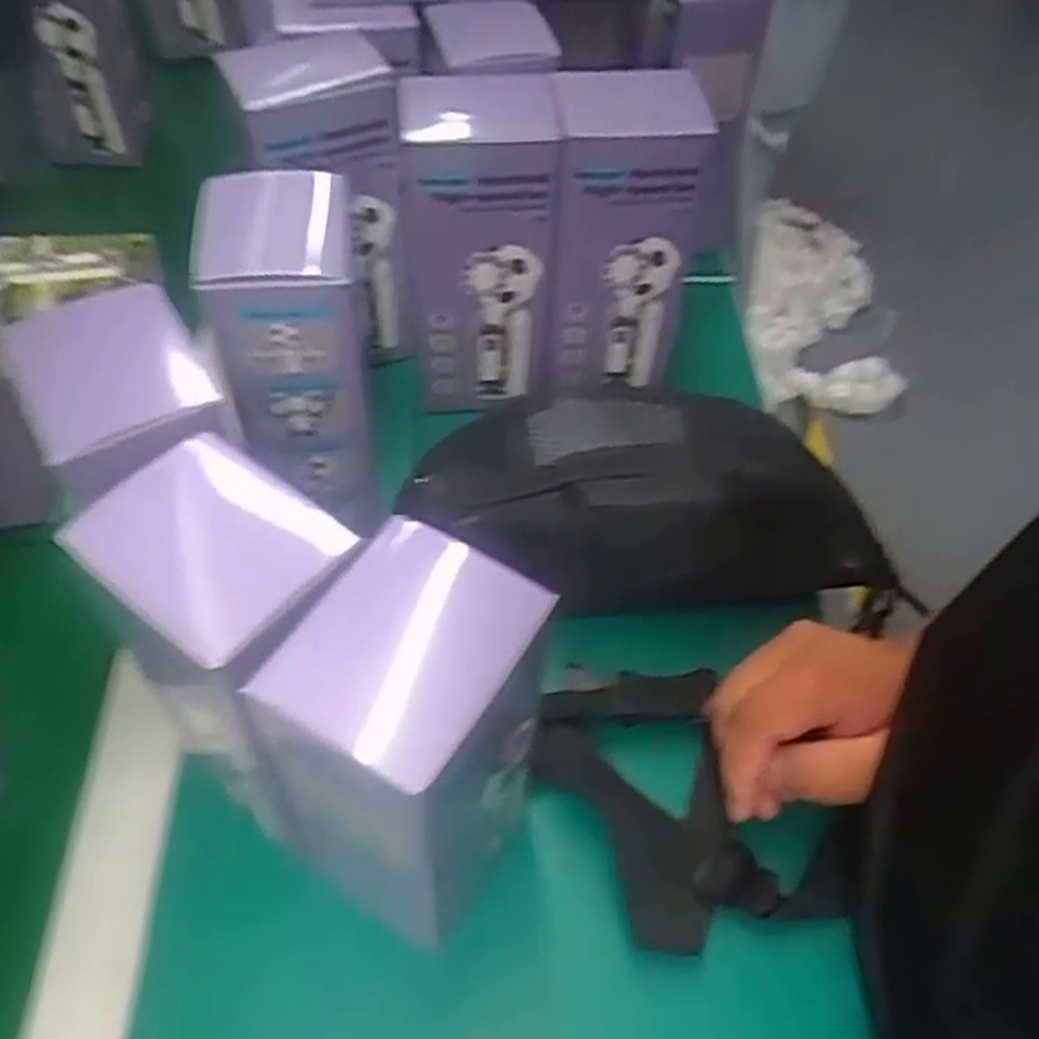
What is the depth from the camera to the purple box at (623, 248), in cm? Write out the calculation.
Edges: (635, 69), (631, 387)
Actual span parallel to the image plane ≈ 18.9 cm
Span in pixels = √((635 - 631)² + (387 - 69)²) = 318 px
Focal length ≈ 930 px
Distance from the camera = focal length × actual span / span in pixels = 930 × 18.9 / 318 = 55.3 cm
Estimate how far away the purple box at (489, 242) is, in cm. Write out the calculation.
Edges: (477, 75), (485, 407)
Actual span parallel to the image plane ≈ 19.8 cm
Span in pixels = √((485 - 477)² + (407 - 75)²) = 332 px
Distance from the camera = focal length × actual span / span in pixels = 930 × 19.8 / 332 = 55.5 cm
